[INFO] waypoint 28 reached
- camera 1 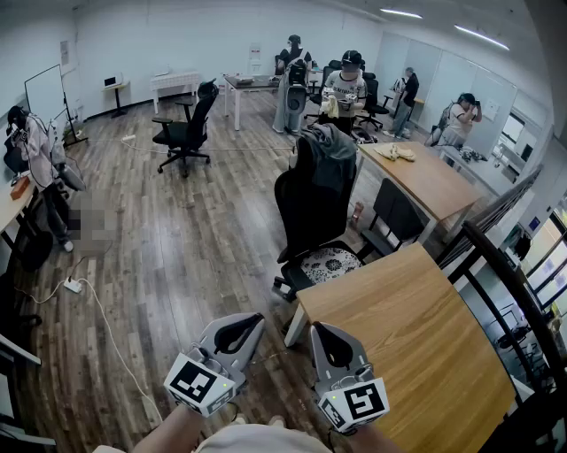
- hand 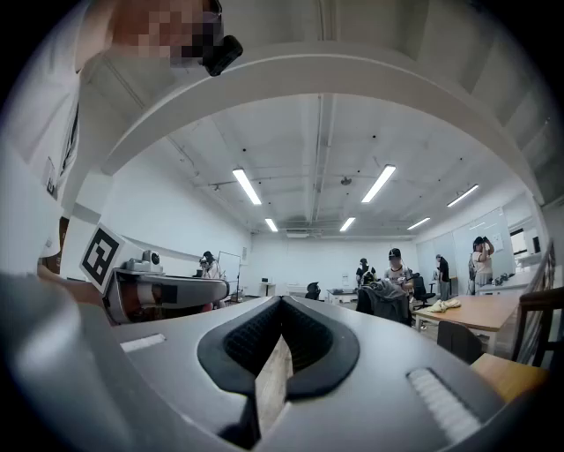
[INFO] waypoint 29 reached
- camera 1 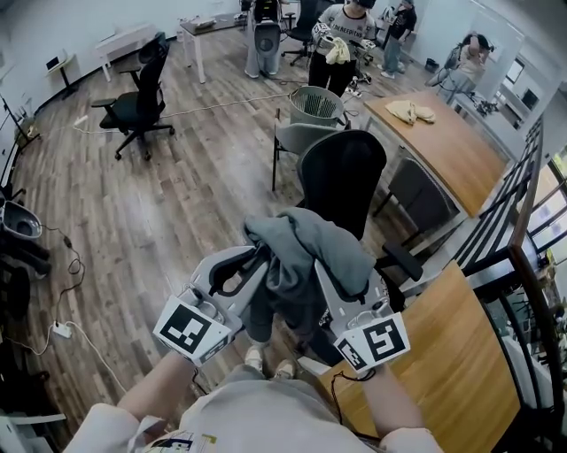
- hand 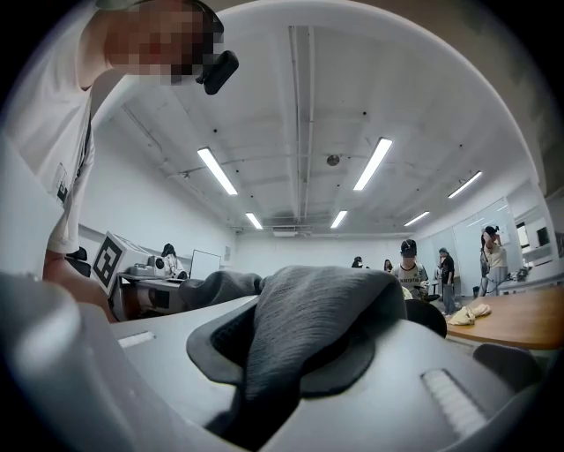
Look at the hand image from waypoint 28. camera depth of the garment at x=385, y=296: 0.63 m
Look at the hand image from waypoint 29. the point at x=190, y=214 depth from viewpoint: 3.28 m
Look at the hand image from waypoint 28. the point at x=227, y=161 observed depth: 2.55 m
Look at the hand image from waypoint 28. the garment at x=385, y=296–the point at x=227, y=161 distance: 3.21 m
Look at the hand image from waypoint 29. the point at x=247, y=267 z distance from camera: 5.56 m
